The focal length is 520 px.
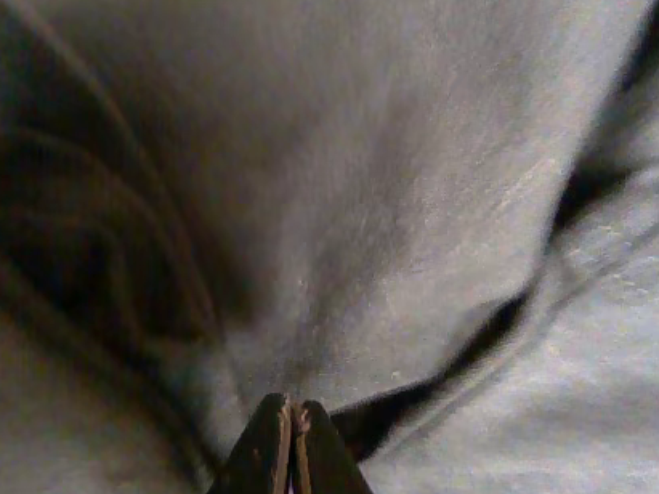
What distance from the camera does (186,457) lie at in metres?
0.127

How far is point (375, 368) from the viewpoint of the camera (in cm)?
11.9

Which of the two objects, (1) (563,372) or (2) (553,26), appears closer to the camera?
(2) (553,26)

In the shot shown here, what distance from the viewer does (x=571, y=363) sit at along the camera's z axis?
0.131 m

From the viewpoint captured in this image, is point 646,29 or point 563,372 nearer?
point 646,29

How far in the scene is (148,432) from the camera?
12.4 centimetres

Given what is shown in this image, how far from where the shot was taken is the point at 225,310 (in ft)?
0.380

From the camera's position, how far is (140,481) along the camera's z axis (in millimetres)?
127

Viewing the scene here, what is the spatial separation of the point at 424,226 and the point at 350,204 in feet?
0.052

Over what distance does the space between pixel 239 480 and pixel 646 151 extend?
0.365 feet

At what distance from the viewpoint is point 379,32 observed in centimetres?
9.9

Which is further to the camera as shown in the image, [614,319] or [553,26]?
[614,319]

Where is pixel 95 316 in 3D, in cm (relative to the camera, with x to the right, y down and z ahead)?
(-5.3, 1.6, 11.4)

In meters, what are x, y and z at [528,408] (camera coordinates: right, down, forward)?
(0.049, 0.040, 0.134)

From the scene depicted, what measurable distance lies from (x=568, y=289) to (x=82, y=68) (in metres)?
0.115

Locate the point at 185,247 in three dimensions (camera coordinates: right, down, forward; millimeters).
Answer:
(-31, 0, 111)

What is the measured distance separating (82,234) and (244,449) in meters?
0.061

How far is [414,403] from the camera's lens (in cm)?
12.7

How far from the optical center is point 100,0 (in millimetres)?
88

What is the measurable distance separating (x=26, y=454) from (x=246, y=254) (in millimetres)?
74
